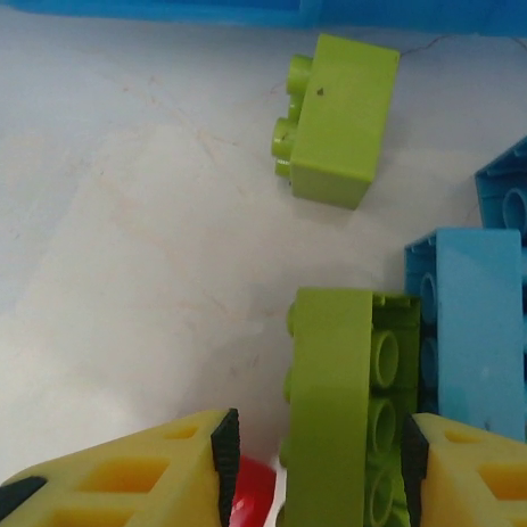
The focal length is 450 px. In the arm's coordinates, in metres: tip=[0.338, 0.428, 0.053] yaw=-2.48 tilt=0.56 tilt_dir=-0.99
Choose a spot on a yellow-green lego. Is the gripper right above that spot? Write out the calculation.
Yellow-green lego: pixel (340, 421)
Where the gripper would land: (321, 432)
Gap right in the picture ≈ 0.003 m
Gap up in the picture ≈ 0.003 m
Picture right, in the arm's axes = (cos(yaw), sin(yaw)) = (cos(-2.48), sin(-2.48)) = (-0.789, -0.614)
Picture up, in the arm's axes = (-sin(yaw), cos(yaw)) = (0.614, -0.789)
Move = gap right * picture right + gap up * picture up = 0.003 * (-0.789, -0.614) + 0.003 * (0.614, -0.789) = (-0.001, -0.004) m
Goal = tip + move = (0.338, 0.428) + (-0.001, -0.004) = (0.337, 0.424) m
Distance to move = sqrt((-0.001)^2 + (-0.004)^2) = 0.004 m
Lined up (within 0.02 m)? 0.004 < 0.02, so yes
